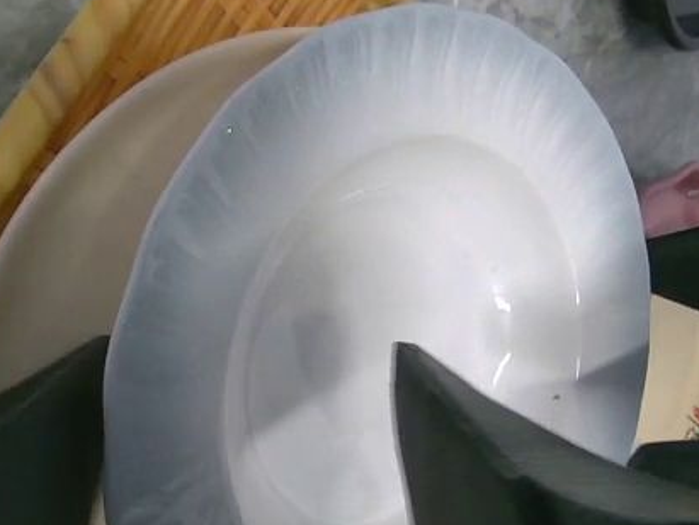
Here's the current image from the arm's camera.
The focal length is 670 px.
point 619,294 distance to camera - 8.6 in
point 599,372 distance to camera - 8.6 in
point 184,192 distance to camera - 4.6 in
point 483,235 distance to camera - 8.0 in
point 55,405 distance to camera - 4.1 in
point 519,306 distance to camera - 8.5 in
